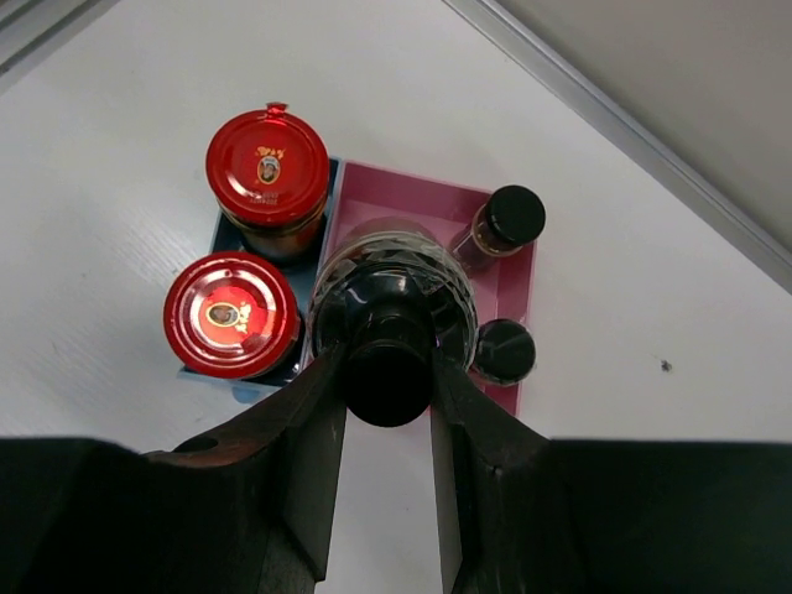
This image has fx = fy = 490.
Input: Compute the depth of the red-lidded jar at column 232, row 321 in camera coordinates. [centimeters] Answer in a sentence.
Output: The z-distance from the camera to the red-lidded jar at column 232, row 321 is 24.6 cm.
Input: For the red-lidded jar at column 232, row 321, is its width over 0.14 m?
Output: No.
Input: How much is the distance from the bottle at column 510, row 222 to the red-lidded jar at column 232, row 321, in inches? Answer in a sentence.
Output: The direct distance between the bottle at column 510, row 222 and the red-lidded jar at column 232, row 321 works out to 7.1 in.
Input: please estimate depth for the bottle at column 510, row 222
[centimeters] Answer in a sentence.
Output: Looking through the camera, the bottle at column 510, row 222 is about 31.4 cm away.
